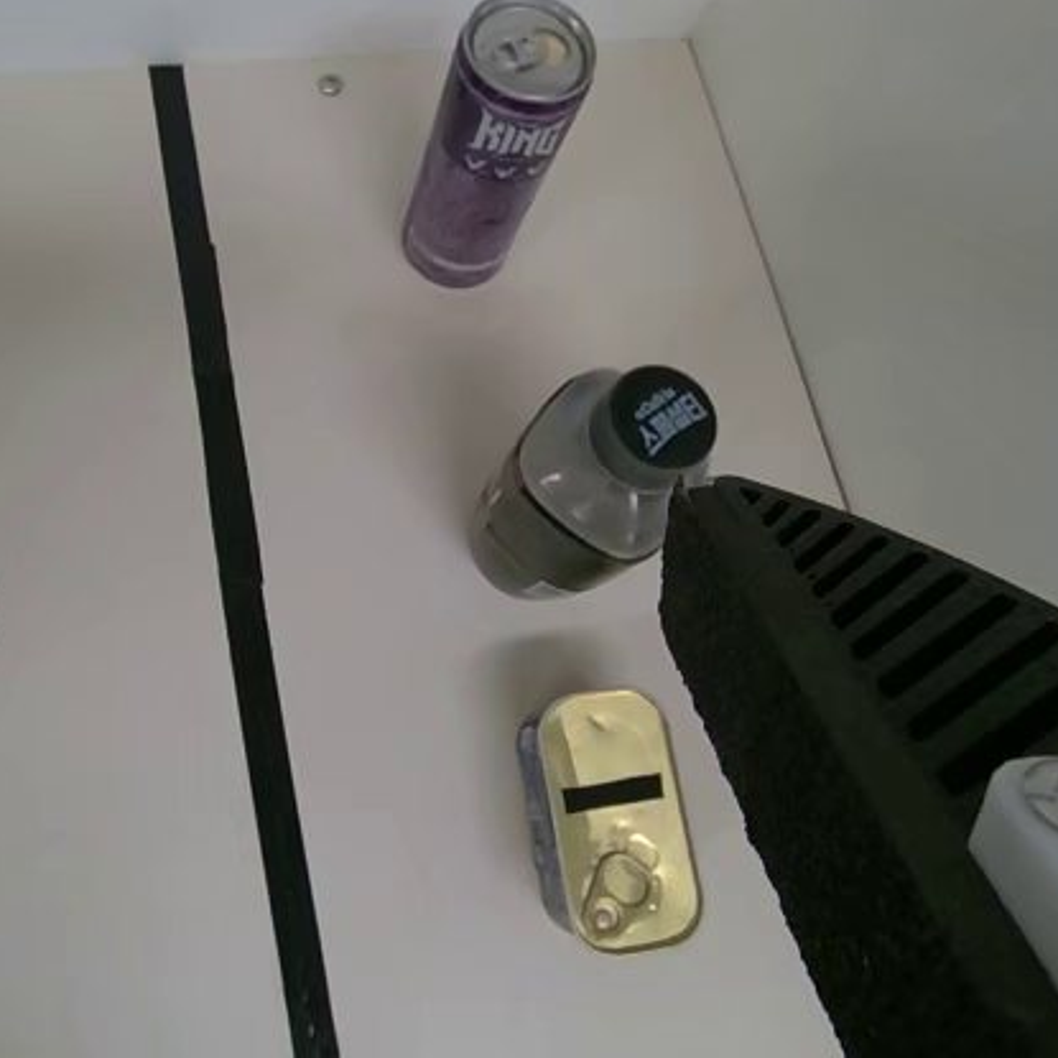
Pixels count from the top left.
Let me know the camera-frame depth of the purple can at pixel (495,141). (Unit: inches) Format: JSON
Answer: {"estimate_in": 16.1}
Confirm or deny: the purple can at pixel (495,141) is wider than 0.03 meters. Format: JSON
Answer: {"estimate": true}
